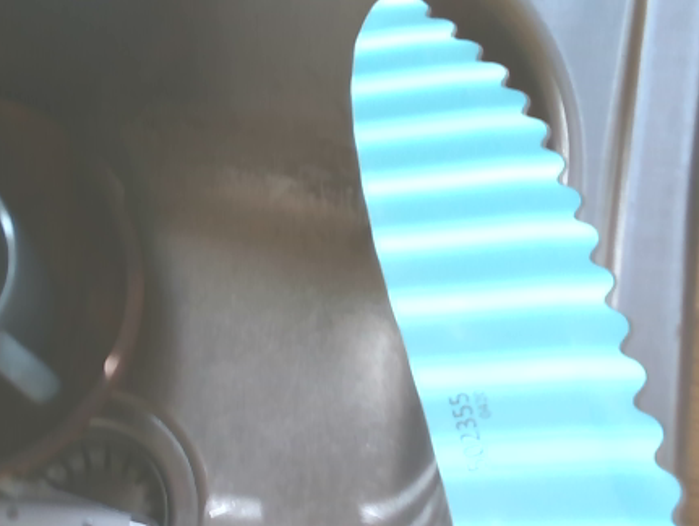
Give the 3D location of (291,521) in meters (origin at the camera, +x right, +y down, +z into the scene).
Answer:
(-0.029, 0.128, 0.478)

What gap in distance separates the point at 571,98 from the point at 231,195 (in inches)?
9.07

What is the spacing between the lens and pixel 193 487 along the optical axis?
485 mm

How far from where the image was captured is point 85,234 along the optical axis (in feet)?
1.58

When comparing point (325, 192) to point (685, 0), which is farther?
point (325, 192)

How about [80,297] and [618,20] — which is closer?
[618,20]

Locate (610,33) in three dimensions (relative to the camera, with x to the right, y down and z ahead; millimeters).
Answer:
(88, -77, 338)

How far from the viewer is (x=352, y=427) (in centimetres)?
49.0

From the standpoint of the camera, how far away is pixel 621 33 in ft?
1.10

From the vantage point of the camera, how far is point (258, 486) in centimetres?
48.3

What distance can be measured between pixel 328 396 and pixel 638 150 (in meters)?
0.23

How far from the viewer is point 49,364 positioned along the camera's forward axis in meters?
0.47

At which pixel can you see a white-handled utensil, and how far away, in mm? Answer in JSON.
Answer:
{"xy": [67, 520], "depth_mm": 466}

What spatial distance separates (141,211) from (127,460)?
130mm

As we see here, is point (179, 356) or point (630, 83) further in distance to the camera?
point (179, 356)

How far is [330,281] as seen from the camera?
511 millimetres

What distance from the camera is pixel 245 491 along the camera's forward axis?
48.3cm

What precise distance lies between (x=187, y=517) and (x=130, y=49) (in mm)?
234
